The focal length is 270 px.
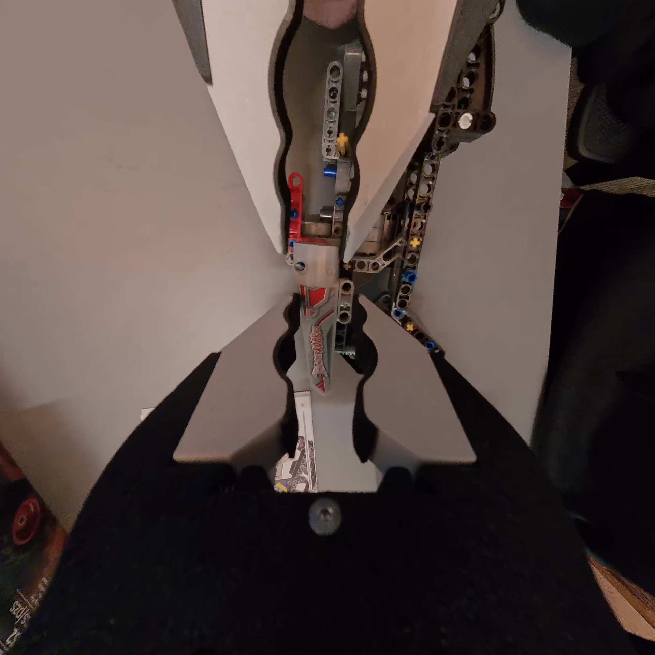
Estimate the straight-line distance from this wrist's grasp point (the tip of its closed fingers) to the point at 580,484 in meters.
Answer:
0.29

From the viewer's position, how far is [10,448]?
7.87 inches

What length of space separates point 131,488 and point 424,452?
6.4 centimetres

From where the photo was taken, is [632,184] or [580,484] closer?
[580,484]

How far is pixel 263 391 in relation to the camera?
0.264ft

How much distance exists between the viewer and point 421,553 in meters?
0.05

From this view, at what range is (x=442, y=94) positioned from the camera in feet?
0.28

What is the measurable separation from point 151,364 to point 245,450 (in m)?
0.17

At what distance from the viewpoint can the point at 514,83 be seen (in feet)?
0.57

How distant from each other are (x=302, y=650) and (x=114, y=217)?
211 millimetres

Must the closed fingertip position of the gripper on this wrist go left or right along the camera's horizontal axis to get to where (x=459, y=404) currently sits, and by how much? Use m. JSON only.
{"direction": "right", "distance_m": 0.037}

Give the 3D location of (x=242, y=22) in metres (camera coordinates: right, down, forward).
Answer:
(-0.024, -0.086, 0.077)

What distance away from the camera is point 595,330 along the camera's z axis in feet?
0.71

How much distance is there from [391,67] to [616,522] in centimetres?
34.5

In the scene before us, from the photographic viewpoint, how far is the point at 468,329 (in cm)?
22.3

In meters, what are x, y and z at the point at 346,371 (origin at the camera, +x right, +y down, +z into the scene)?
(0.015, 0.035, 0.220)

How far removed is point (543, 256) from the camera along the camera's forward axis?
0.21m

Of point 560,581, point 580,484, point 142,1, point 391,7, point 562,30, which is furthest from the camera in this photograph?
point 580,484

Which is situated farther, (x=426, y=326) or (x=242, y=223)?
(x=426, y=326)

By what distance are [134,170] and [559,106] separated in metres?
0.27

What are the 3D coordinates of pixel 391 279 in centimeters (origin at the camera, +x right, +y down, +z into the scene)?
(3.6, -2.7, 15.6)

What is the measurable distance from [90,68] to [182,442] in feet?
0.66

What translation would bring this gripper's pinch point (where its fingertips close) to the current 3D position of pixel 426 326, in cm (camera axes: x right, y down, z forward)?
(7.8, 1.3, 6.4)

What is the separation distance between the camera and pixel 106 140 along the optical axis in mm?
154

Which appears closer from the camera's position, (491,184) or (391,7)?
(391,7)

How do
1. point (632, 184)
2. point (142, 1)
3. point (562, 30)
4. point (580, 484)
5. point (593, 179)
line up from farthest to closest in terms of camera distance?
point (593, 179), point (632, 184), point (580, 484), point (562, 30), point (142, 1)

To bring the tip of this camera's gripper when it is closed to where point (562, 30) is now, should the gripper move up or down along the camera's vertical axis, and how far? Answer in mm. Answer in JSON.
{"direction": "up", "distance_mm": 159}
